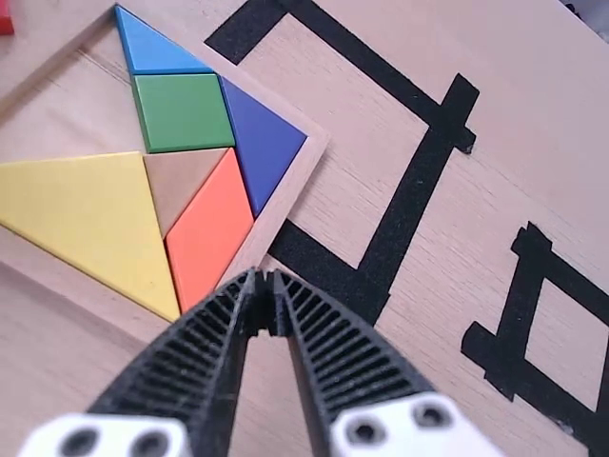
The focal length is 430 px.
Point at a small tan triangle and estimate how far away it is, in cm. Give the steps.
Pixel: (176, 173)
Edges: (144, 156), (195, 193)
Size in pixels = sqrt((195 - 144)^2 + (193 - 156)^2) = 63 px
Actual size: about 2.4 cm
Depth = focal length * actual size / size in pixels = 430 * 2.4 / 63 = 16.4 cm
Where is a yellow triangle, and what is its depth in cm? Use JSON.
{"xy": [86, 208], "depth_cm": 15.4}
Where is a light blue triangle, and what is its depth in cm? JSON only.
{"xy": [150, 54], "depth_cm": 18.6}
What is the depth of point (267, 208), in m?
0.182
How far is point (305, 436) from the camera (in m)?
0.165
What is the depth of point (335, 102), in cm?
22.6
